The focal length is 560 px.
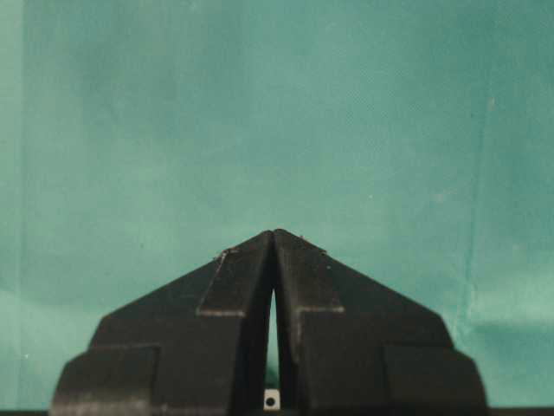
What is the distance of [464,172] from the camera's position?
0.304m

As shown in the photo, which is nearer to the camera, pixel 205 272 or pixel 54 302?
pixel 205 272

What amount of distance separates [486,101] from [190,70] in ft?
0.513

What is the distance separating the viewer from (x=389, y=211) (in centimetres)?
30.3

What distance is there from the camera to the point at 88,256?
11.35 inches

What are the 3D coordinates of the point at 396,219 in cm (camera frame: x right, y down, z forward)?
(6.7, 0.2, 30.4)

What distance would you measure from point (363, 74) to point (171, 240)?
0.428 feet

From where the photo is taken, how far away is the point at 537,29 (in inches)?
11.65

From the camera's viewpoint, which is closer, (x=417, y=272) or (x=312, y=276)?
(x=312, y=276)

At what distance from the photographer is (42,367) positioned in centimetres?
29.4

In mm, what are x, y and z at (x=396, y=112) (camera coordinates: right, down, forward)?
(65, -54, 295)

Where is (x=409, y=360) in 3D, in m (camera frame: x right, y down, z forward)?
(0.018, 0.019, 0.075)

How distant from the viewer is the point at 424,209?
1.002ft

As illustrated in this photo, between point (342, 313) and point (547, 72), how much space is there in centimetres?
27.0

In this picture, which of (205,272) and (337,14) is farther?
(337,14)

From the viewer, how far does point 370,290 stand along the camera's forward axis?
0.313ft

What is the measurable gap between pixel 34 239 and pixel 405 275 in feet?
0.644

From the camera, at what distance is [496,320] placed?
12.65 inches

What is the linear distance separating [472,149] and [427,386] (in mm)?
255

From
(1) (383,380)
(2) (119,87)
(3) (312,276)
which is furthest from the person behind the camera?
(2) (119,87)

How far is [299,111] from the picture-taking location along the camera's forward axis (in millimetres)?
289

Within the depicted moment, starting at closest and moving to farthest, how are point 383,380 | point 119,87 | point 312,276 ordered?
1. point 383,380
2. point 312,276
3. point 119,87

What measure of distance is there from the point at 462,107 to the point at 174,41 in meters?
0.153
